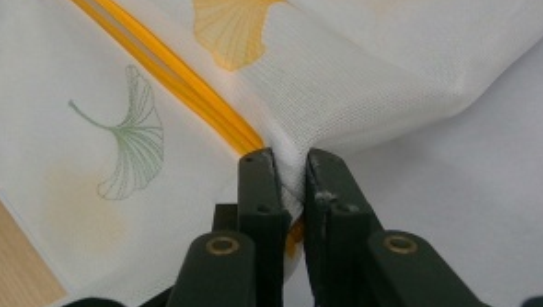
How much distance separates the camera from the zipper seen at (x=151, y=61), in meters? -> ~0.175 m
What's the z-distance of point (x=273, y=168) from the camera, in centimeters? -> ~9.8 cm
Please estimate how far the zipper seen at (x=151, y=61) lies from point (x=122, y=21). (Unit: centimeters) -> ~2.7 cm
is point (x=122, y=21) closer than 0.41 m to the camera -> yes
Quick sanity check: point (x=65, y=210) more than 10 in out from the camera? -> no
